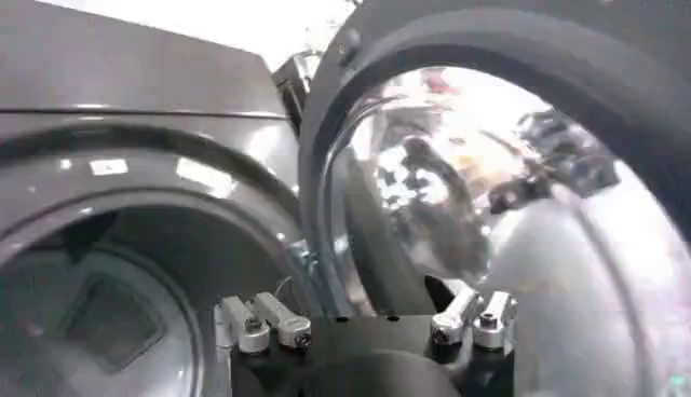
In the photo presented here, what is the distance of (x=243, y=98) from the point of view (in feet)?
1.96

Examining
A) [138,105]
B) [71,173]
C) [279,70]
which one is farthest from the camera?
[279,70]

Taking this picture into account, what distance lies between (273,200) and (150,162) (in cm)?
17.9

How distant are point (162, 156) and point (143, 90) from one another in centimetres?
9.7

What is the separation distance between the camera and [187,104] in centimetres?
50.5

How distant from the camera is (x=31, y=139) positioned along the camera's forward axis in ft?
1.11

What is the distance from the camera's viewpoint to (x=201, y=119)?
512 mm

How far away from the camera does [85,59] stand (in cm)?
41.7

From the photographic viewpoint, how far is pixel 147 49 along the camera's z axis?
19.27 inches

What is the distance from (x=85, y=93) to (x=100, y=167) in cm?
9.3

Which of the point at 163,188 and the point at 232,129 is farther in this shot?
the point at 232,129

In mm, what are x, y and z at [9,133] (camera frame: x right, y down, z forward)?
(-314, -65, 330)

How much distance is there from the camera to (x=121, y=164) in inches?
15.81

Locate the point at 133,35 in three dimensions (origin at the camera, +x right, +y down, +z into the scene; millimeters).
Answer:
(-289, -228, 480)

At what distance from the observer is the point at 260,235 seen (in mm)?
525

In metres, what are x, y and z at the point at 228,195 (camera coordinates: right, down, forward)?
(-0.165, -0.010, 0.497)

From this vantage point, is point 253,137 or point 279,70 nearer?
point 253,137

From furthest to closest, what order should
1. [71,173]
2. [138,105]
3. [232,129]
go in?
[232,129] → [138,105] → [71,173]

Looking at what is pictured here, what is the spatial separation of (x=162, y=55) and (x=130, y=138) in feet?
0.54

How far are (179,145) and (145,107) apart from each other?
0.213ft

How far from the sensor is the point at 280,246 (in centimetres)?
53.8

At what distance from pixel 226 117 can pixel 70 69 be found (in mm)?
197

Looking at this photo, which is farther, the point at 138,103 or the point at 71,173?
the point at 138,103
